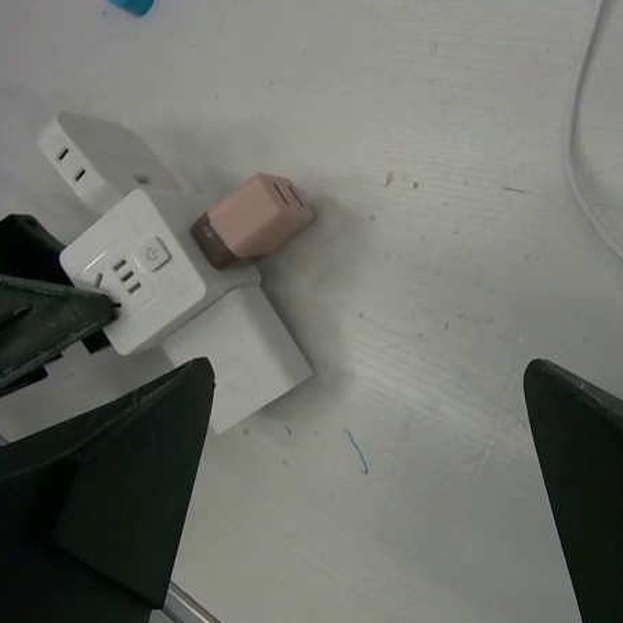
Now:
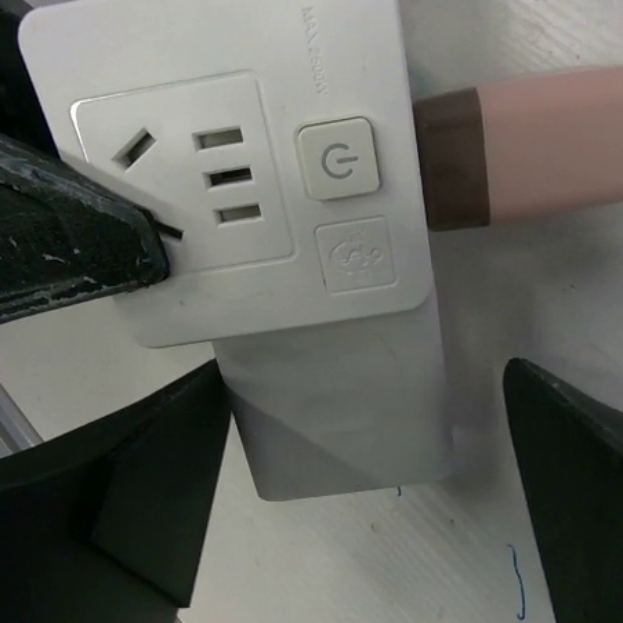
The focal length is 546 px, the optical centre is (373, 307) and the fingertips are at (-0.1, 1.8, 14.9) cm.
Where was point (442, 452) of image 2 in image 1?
[285, 372]
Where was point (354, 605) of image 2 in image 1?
[290, 523]
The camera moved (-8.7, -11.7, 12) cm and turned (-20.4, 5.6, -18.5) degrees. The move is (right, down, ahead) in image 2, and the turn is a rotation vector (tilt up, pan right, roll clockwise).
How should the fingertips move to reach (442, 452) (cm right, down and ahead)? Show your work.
Match in image 1: (285, 372)
Lens distortion: small
Without the rotation = (285, 372) rotated by (20.4, -5.6, 18.5) degrees = (241, 135)
Shift in y = 135 - 452 = -317 px
Pixels from centre = 135 - 307 = -172 px
Depth = (focal length · move down - pixels from centre · move ahead) / shift = (546 · (-11.7) - (-172) · 12) / (-317) = (-6388.2 - (-2064)) / (-317) = -4324.2 / (-317) = 13.6 cm
Right of the camera = (x - centre x) · depth / focal length = (442 - 373) · 13.6 / 546 = 1.7 cm
Down from the camera = (y - centre y) · depth / focal length = (452 - 307) · 13.6 / 546 = 3.6 cm
From the fingertips = (right, down, depth) - fingertips = (1.7, 3.6, 13.6) - (-0.1, 1.8, 14.9) = (1.8, 1.8, -1.3) cm
Would closing now pinch that exact spot? yes
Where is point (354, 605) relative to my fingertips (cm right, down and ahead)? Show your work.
Match in image 1: (290, 523)
Lens distortion: small
Without the rotation = (290, 523) rotated by (20.4, -5.6, 18.5) degrees = (210, 280)
Shift in y = 280 - 605 = -325 px
Pixels from centre = 280 - 307 = -27 px
Depth = (focal length · move down - pixels from centre · move ahead) / shift = (546 · (-11.7) - (-27) · 12) / (-325) = (-6388.2 - (-324)) / (-325) = -6064.2 / (-325) = 18.7 cm
Right of the camera ≈ -0.7 cm
Down from the camera ≈ 10.4 cm
From the fingertips = (right, down, depth) - fingertips = (-0.7, 10.4, 18.7) - (-0.1, 1.8, 14.9) = (-0.6, 8.6, 3.8) cm
Would closing now pinch that exact spot? no
